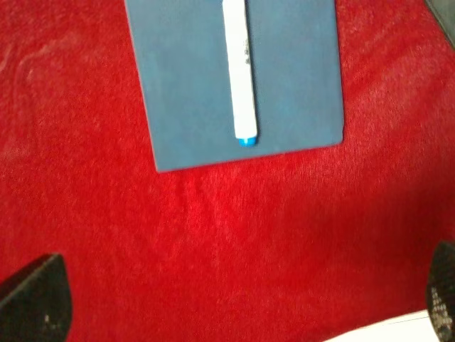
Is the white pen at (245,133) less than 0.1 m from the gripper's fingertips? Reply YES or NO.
NO.
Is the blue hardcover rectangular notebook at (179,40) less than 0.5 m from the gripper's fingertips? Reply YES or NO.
YES.
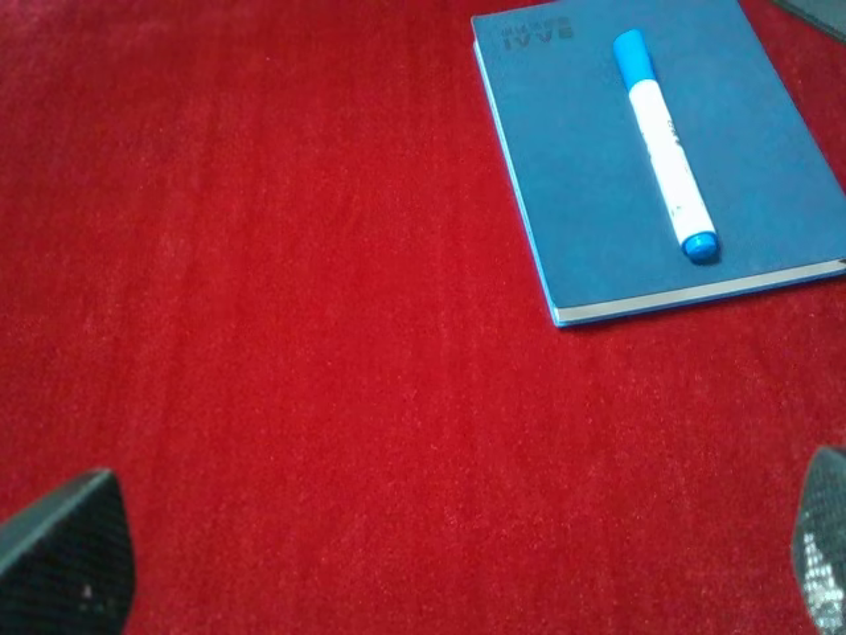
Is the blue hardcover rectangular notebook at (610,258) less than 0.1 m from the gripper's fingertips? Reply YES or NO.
NO.
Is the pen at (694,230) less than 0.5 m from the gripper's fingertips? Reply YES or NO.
YES.
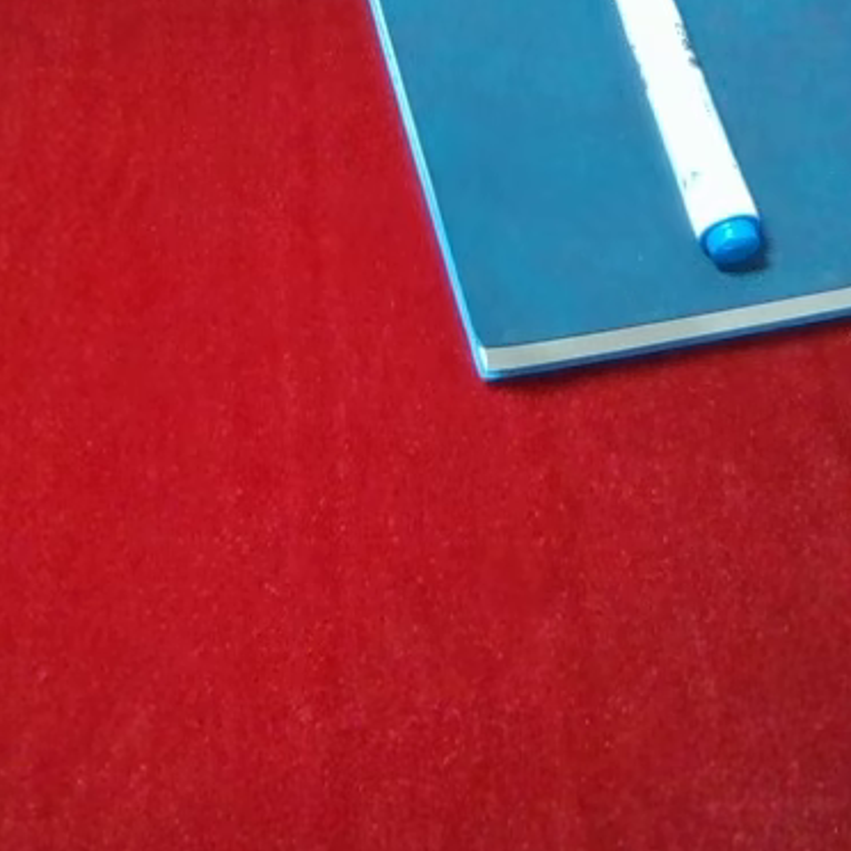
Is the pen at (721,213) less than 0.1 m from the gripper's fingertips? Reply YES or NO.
NO.
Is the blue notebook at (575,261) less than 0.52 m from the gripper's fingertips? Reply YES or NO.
YES.
